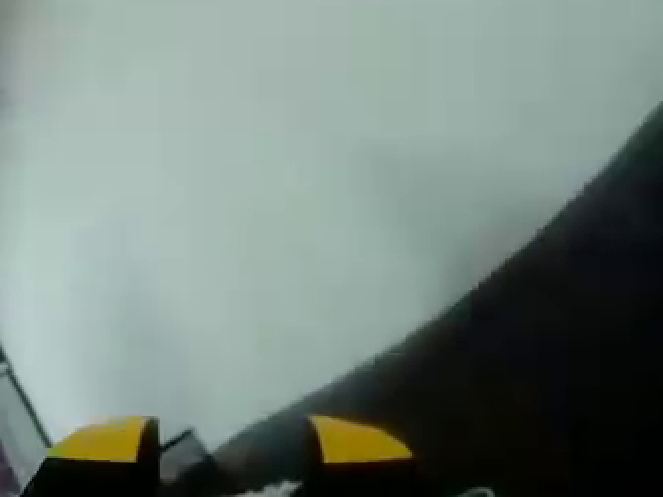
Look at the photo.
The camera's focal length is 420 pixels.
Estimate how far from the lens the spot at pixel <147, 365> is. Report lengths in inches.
43.9 inches or so.
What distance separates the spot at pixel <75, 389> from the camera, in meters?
The camera is 1.506 meters from the spot at pixel <75, 389>.
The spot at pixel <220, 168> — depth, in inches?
Roughly 30.5 inches.
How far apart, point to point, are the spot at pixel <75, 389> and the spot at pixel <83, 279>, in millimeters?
Close to 703 millimeters.
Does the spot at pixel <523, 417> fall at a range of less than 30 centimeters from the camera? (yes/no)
yes
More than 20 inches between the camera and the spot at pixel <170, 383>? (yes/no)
yes
